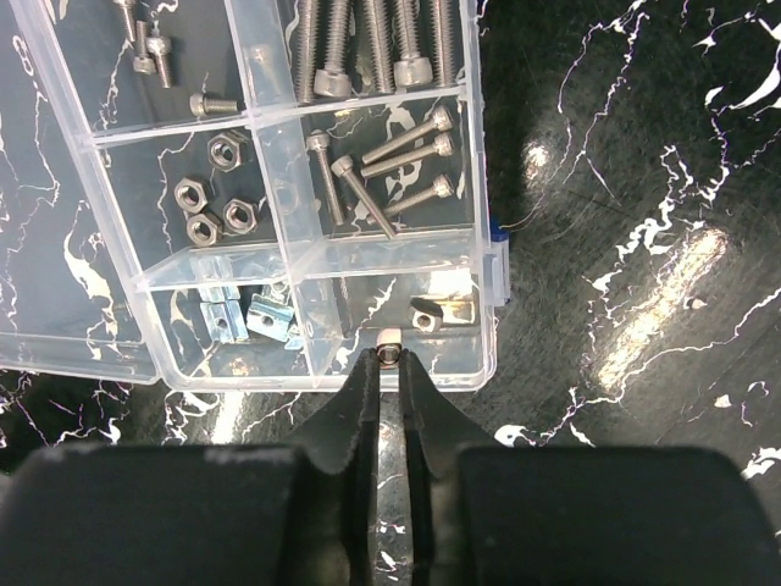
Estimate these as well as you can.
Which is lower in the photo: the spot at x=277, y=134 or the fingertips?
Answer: the fingertips
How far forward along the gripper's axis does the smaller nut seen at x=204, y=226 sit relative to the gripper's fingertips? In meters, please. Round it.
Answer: 0.07
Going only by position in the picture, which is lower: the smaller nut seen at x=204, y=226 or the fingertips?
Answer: the fingertips
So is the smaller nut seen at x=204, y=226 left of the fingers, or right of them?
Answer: left
